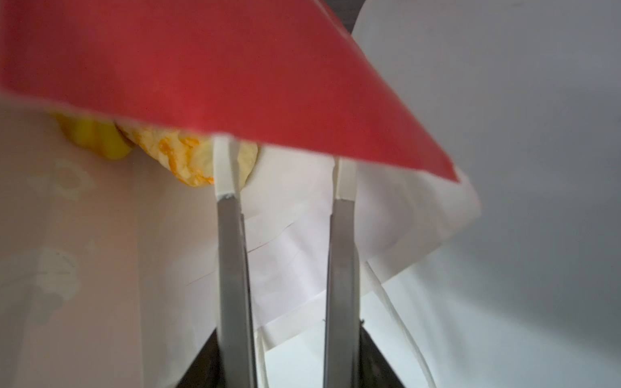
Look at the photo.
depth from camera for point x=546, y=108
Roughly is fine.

Close to 5 in.

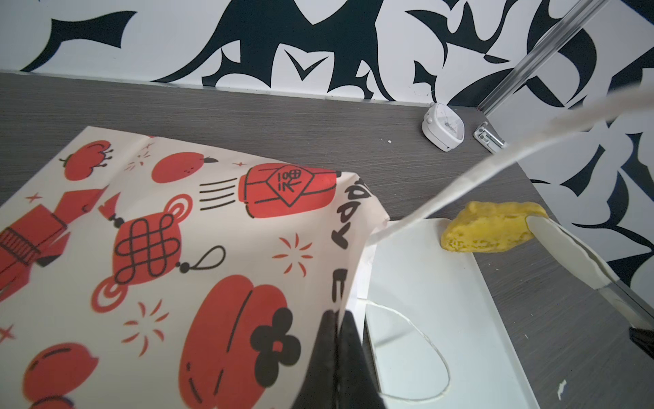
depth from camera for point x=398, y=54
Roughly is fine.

Close to 19 in.

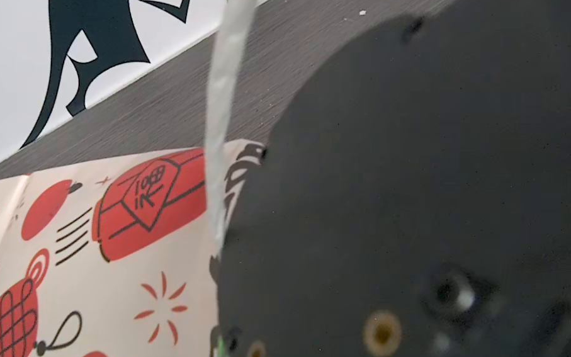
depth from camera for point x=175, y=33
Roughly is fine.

Close to 21 in.

